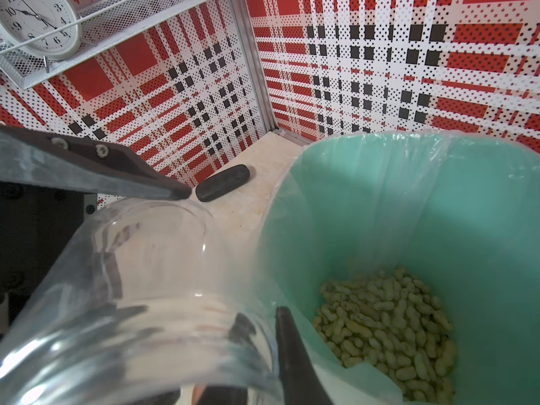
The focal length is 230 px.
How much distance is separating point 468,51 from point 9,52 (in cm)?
70.4

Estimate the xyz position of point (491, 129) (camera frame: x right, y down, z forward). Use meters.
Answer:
(0.349, -0.108, 0.372)

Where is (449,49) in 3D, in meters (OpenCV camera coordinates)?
(0.265, -0.213, 0.346)

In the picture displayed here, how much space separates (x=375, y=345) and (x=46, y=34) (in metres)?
0.666

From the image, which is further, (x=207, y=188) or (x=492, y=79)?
(x=207, y=188)

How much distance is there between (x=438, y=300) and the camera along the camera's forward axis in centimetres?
32.5

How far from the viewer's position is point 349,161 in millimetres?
263

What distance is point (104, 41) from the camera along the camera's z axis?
1.372 feet

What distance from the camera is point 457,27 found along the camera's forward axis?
1.064 ft

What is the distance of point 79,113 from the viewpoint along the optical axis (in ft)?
1.607

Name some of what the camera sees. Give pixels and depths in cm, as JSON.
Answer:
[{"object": "moldy peanuts", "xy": [386, 316], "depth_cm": 32.9}, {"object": "lined bin", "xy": [459, 210], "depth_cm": 24.2}]

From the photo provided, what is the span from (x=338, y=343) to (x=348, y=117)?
463 mm

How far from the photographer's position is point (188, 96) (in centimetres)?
62.5

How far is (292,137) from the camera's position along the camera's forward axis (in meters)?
0.752

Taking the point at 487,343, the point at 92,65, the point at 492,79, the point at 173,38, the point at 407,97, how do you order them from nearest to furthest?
the point at 487,343
the point at 492,79
the point at 407,97
the point at 92,65
the point at 173,38

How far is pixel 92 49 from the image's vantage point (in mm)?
403

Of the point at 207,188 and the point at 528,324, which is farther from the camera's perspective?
the point at 207,188

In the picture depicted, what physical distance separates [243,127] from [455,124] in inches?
22.51
